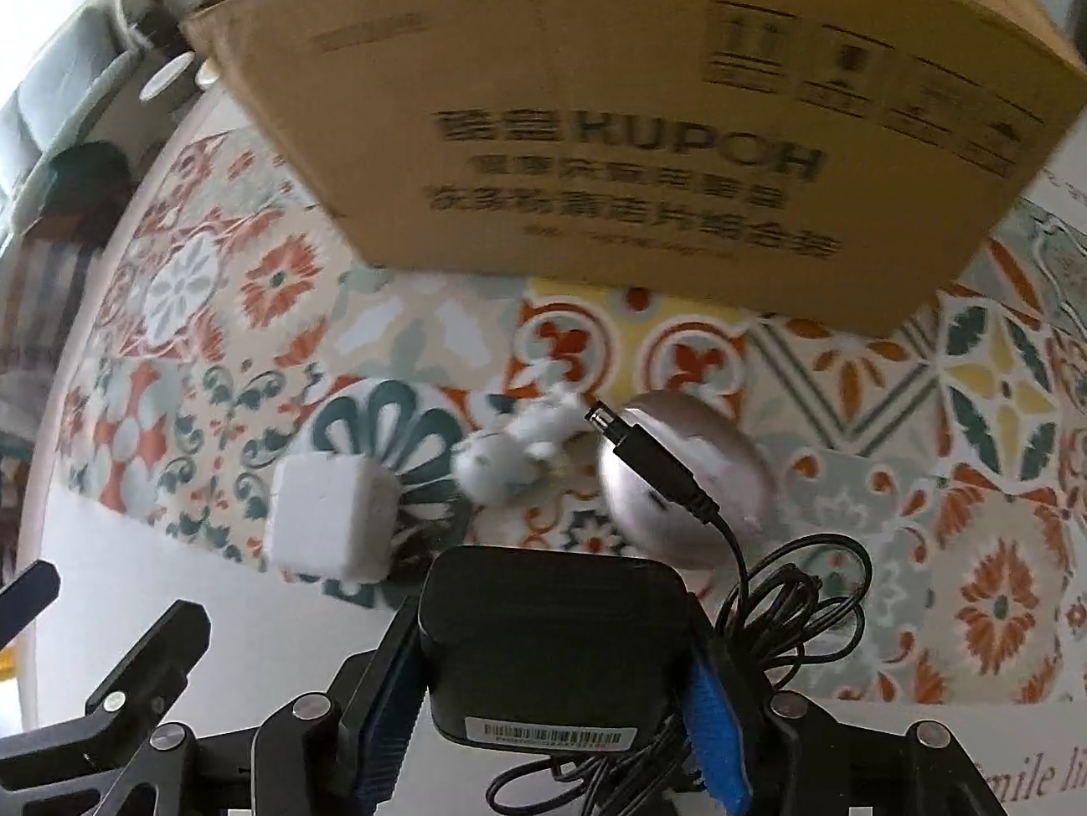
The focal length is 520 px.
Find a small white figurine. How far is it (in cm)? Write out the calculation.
Position in the image: (501, 460)
Opposite edges: (507, 419), (542, 478)
Span in the image = sqrt((542 - 507)^2 + (478 - 419)^2) = 69 px
True span: about 2.3 cm
Depth = focal length * true span / span in the image = 520 * 2.3 / 69 = 17.3 cm
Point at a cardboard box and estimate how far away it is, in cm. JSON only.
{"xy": [785, 105], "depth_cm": 8.6}
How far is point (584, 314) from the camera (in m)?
0.202
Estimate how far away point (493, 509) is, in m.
0.192
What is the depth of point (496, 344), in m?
0.204
